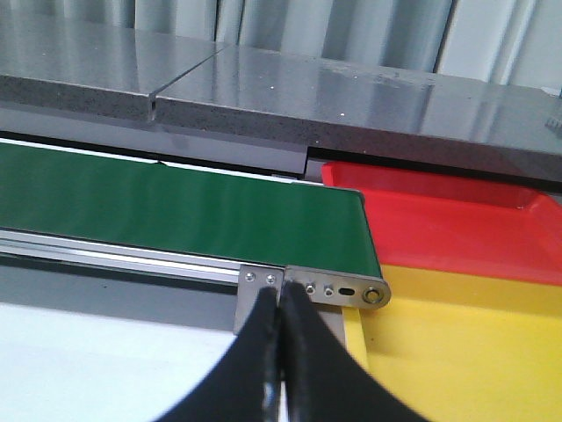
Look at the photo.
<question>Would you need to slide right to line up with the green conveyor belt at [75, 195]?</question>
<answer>Nope</answer>
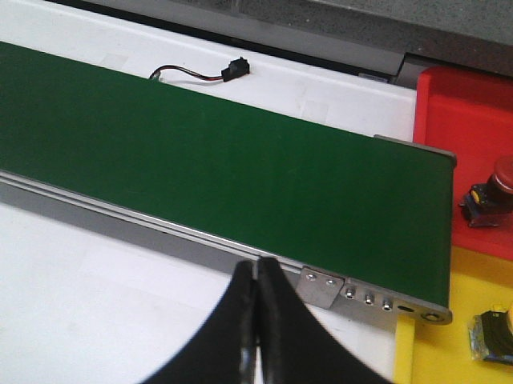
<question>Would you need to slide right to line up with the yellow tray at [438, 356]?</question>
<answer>Yep</answer>
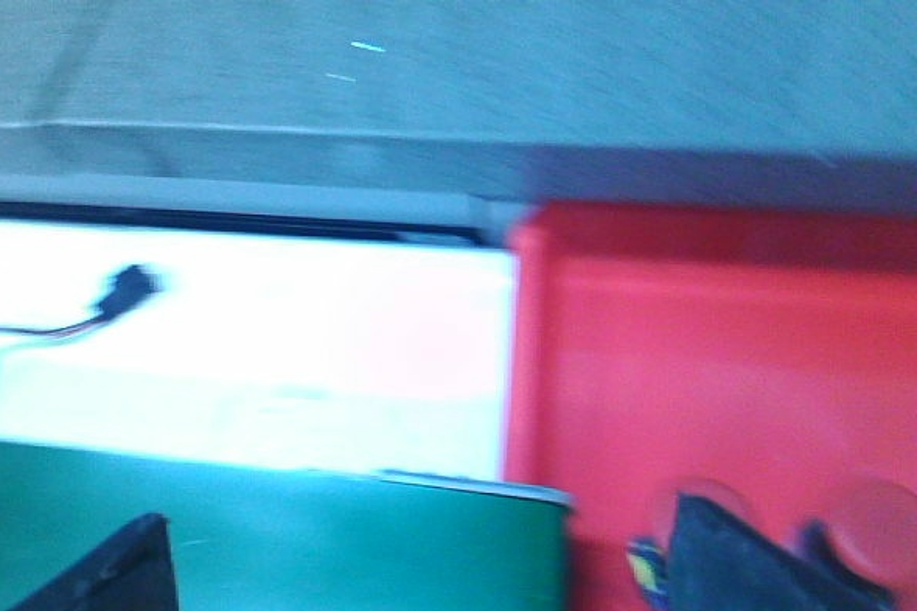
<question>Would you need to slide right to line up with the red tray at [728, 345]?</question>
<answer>Yep</answer>
